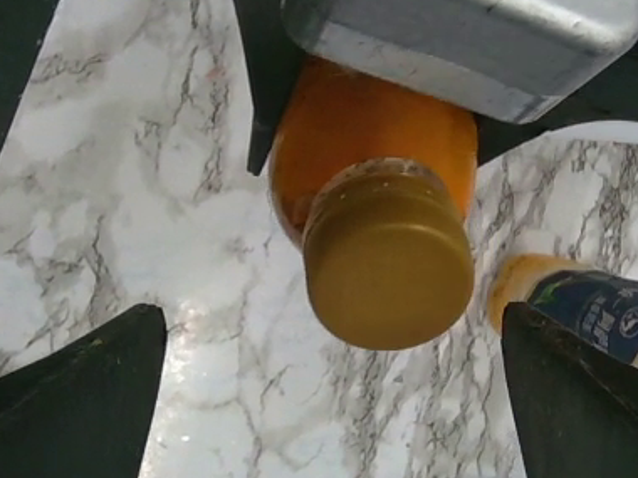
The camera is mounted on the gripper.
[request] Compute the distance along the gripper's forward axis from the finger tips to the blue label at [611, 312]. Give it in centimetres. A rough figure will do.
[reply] 11 cm.
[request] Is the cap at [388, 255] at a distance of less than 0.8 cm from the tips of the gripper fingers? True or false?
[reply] False.
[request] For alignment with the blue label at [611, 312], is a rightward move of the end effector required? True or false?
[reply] True.
